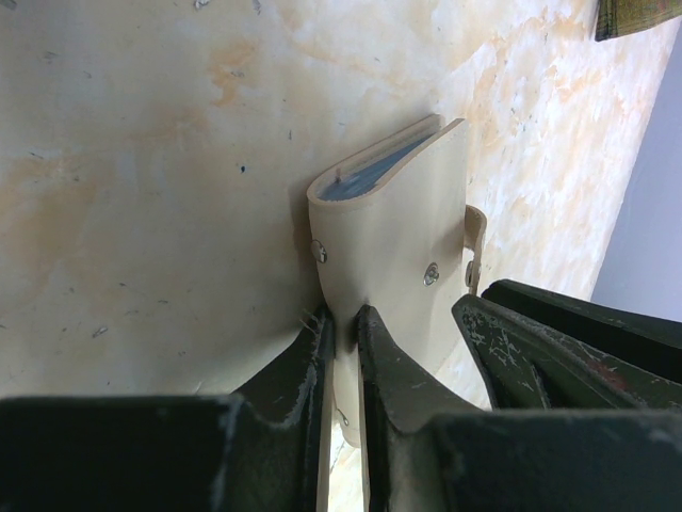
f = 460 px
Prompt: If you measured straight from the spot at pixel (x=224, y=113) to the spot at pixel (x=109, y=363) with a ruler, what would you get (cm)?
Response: around 6.1cm

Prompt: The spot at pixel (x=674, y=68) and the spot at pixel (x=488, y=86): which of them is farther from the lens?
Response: the spot at pixel (x=674, y=68)

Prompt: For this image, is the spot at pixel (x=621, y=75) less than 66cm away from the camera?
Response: yes

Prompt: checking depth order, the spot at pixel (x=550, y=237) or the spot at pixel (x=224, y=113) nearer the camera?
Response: the spot at pixel (x=224, y=113)

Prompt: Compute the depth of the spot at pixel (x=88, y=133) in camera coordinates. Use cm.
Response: around 8.4cm

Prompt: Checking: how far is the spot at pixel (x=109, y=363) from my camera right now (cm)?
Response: around 10.0cm

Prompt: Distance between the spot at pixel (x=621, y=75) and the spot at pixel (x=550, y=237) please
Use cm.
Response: around 14.1cm

